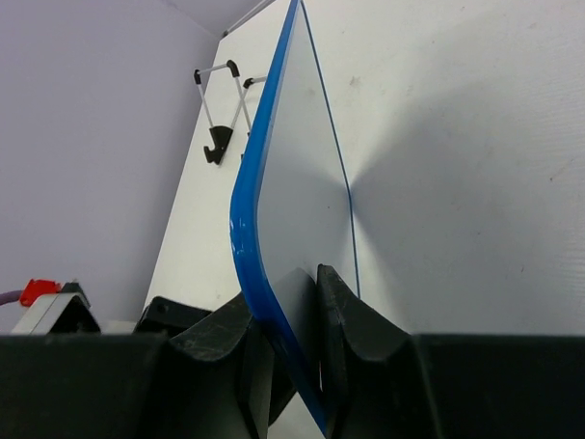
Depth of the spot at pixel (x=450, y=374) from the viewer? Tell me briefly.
In this image, the depth of the spot at pixel (x=450, y=374) is roughly 3.4 centimetres.
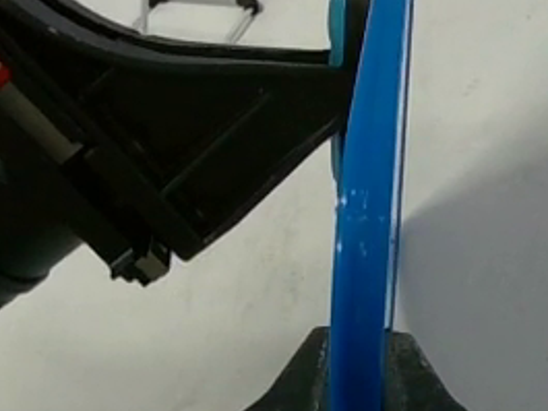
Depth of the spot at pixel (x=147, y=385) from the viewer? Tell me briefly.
In this image, the depth of the spot at pixel (x=147, y=385) is roughly 47.6 centimetres.
